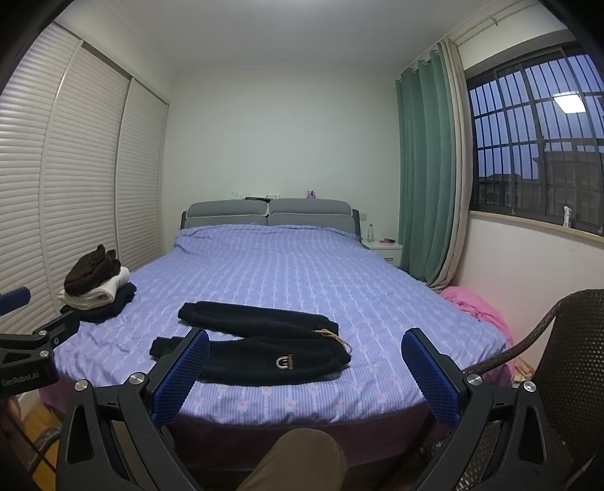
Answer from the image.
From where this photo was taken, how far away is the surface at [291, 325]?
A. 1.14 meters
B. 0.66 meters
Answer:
B
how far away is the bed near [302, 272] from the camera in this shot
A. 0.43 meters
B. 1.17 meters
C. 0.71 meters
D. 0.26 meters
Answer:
B
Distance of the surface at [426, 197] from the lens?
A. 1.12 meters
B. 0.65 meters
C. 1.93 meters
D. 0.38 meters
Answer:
C
